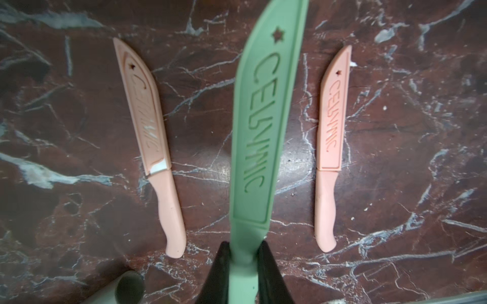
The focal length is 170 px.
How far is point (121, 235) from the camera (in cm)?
16.2
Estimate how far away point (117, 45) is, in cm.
10.3
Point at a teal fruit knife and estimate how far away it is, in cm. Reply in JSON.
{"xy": [267, 65], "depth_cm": 5.3}
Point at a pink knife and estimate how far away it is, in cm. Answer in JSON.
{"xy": [333, 82], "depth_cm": 11.9}
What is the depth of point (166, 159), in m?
0.13
